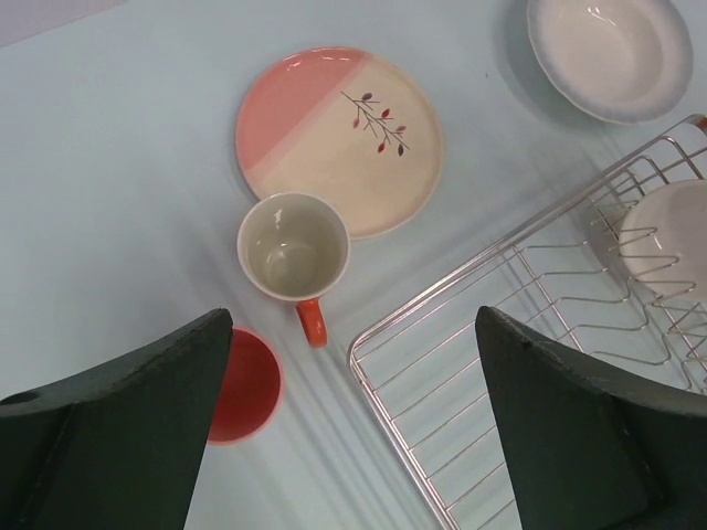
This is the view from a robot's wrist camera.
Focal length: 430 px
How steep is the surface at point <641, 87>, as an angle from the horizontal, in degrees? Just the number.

41

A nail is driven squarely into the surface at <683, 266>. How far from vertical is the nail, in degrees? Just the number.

49

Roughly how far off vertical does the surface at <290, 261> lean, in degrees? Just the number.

86

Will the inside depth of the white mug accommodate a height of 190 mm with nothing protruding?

no

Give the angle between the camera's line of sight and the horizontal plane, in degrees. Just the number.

76

